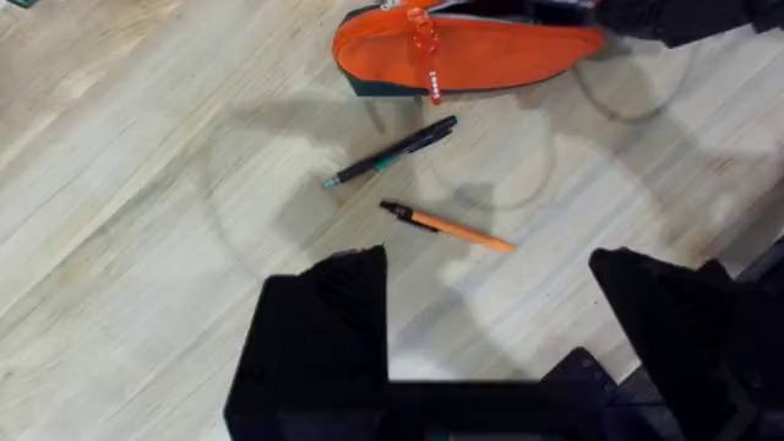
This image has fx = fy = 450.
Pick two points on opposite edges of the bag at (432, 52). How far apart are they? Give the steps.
Real size ≈ 22.1 cm
Endpoints: (333, 52), (594, 52)
Apparent size = 594 - 333 = 261 px
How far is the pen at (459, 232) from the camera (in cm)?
46.3
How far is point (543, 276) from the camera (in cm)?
47.2
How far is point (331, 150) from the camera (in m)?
0.43
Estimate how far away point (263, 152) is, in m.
0.42
